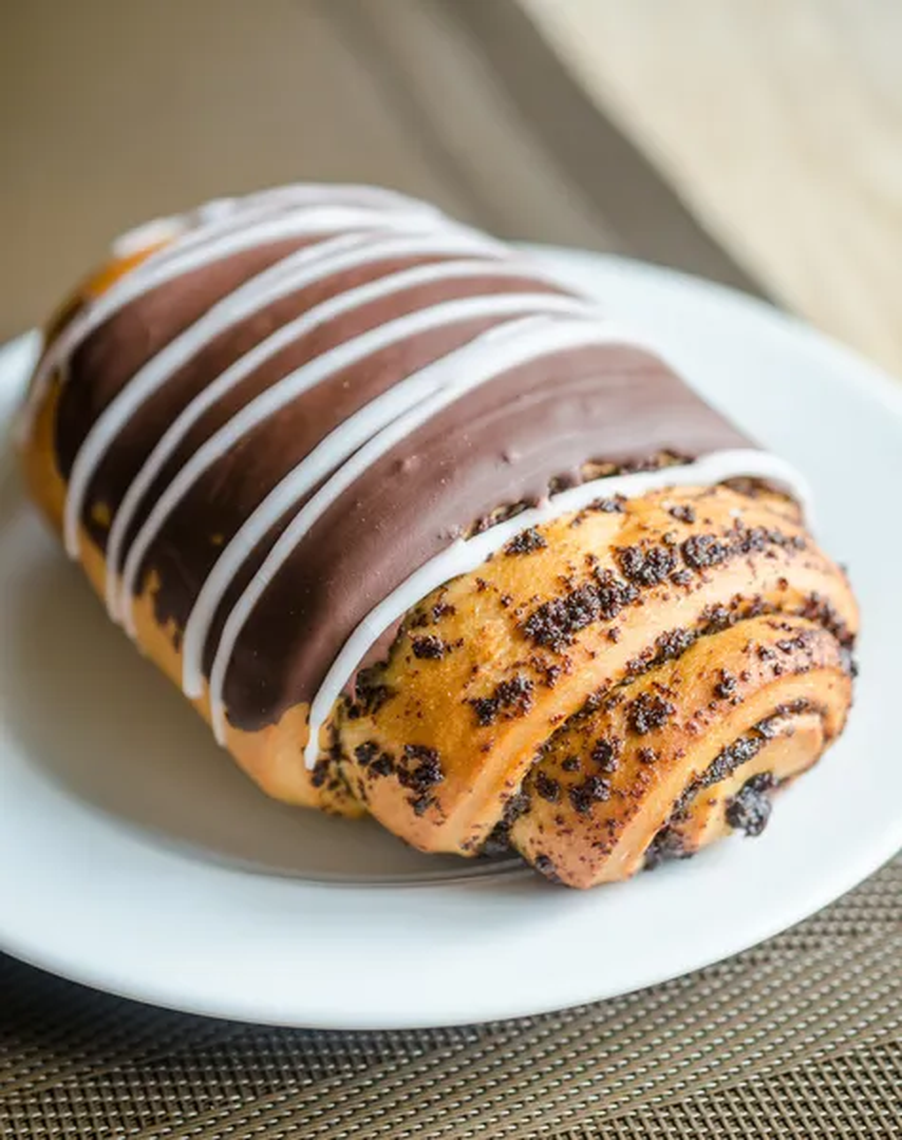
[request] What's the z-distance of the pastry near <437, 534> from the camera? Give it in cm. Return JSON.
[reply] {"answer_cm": 29.0}
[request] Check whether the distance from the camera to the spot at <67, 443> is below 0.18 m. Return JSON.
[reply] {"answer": false}
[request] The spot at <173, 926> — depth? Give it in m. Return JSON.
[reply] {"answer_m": 0.288}
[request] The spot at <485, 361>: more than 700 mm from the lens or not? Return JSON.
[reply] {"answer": false}
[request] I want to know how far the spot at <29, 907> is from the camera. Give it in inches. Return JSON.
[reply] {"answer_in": 11.3}
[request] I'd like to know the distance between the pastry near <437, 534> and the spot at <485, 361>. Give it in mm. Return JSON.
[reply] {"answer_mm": 29}
